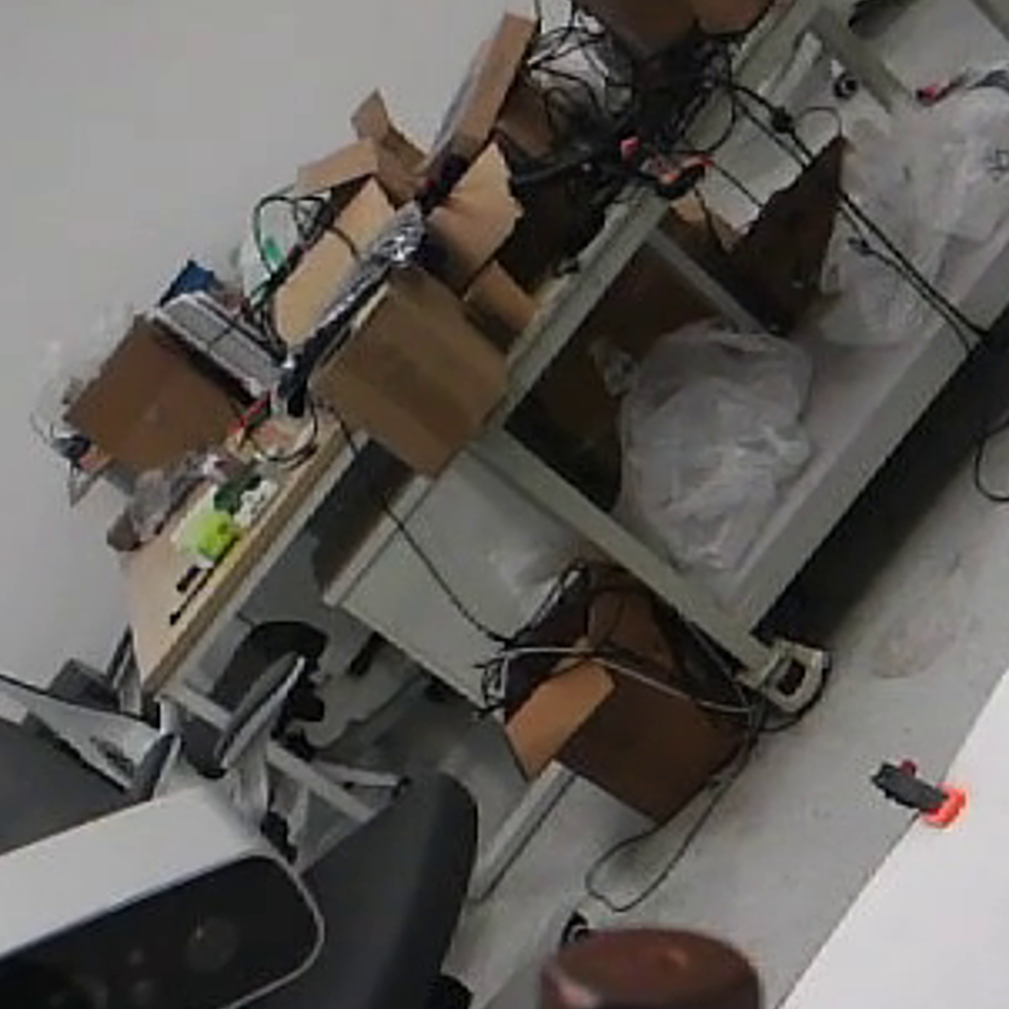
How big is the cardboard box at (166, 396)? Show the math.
Real span ≈ 27.5 cm
Edge pixels: (117, 460), (198, 357)
Apparent span = sqrt((198 - 117)^2 + (460 - 357)^2) = 131 px
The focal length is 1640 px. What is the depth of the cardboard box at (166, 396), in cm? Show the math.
Depth = focal length * real span / apparent span = 1640 * 27.5 / 131 = 344.3 cm
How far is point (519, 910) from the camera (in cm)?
321.2
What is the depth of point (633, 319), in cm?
324.8
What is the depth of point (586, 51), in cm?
299.6
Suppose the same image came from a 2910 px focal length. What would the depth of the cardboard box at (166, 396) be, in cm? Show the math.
Depth = focal length * real span / apparent span = 2910 * 27.5 / 131 = 610.9 cm
